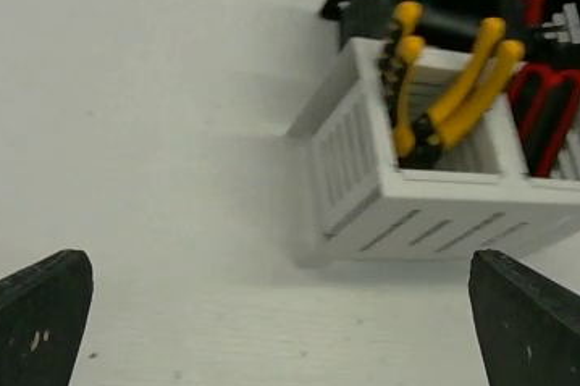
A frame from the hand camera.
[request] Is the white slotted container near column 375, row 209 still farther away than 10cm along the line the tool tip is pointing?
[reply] Yes.
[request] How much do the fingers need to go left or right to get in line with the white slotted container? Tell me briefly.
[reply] Something like 4.6cm to the right.
